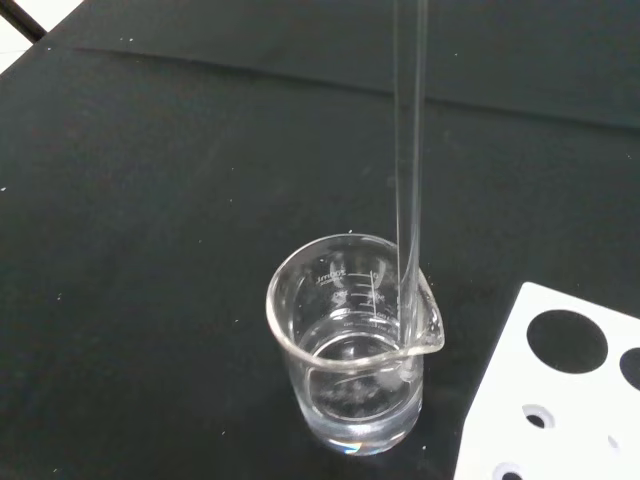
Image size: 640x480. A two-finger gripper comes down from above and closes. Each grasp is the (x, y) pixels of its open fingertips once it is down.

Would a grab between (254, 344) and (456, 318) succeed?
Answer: Yes

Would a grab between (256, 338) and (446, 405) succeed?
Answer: Yes

